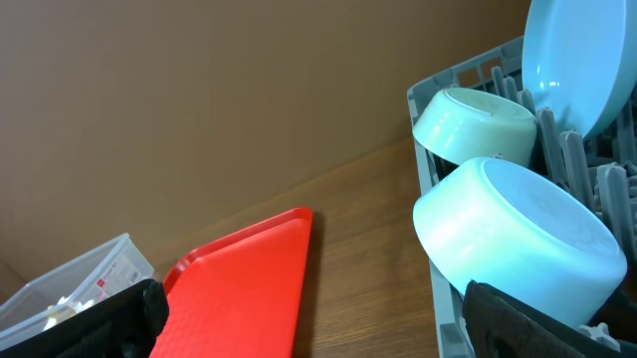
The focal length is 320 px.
[request] Determine if the tray at (233, 284) is positioned left of the end effector. Answer yes or no.
[reply] yes
[request] My fingers vs the dishwasher rack at (575, 160): how far apart, left to right? No need to be exact.
[reply] 197 mm right
